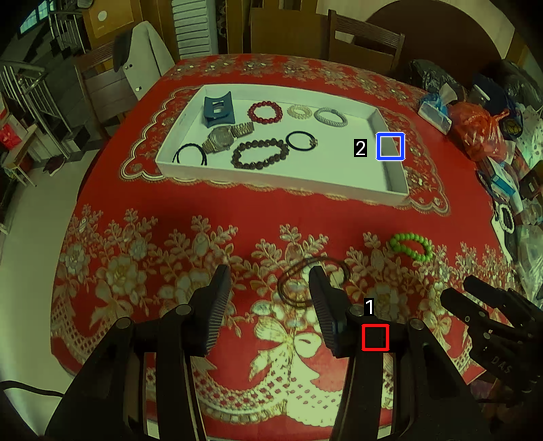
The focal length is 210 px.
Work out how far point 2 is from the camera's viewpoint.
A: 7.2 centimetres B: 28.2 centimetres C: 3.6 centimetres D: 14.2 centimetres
B

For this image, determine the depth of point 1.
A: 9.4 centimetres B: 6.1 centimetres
B

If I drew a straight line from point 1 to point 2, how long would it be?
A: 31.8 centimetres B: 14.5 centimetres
A

